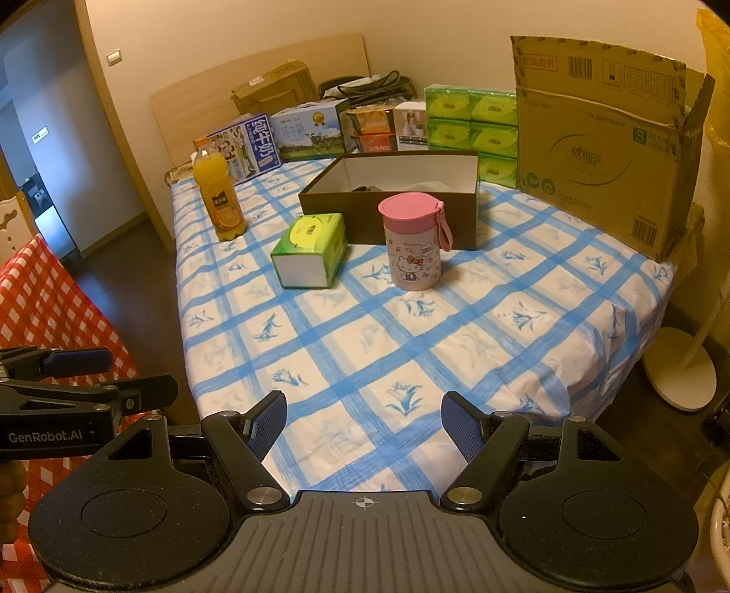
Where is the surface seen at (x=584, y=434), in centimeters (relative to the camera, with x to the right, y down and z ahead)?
(5.6, 3.0, 7.0)

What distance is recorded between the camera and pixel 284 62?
1537mm

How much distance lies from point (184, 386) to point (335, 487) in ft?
3.545

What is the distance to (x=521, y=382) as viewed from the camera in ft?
1.288

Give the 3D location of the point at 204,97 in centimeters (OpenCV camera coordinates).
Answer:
(-87.1, -119.0, 144.0)

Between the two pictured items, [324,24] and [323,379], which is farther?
[324,24]

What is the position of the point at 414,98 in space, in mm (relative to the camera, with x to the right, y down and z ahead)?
(272, -1169, 1568)

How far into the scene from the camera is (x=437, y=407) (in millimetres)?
397

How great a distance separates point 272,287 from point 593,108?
715 mm

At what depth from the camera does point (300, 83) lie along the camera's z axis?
1.504m

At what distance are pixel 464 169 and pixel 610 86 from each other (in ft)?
1.309

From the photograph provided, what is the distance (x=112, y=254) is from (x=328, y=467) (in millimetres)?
2925

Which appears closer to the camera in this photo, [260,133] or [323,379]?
[323,379]

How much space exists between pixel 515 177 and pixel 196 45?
5.949ft

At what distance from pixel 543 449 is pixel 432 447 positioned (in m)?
0.302

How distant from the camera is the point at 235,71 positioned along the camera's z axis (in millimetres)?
1441

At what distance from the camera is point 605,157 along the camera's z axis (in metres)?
0.485

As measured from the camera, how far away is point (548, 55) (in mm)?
457

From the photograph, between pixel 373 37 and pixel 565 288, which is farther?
pixel 373 37

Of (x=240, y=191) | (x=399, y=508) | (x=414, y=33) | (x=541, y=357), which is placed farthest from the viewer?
(x=414, y=33)

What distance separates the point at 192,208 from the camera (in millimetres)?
1060

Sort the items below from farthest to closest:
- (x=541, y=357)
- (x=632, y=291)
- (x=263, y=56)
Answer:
(x=263, y=56)
(x=632, y=291)
(x=541, y=357)

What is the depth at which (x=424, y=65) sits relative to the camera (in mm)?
1408
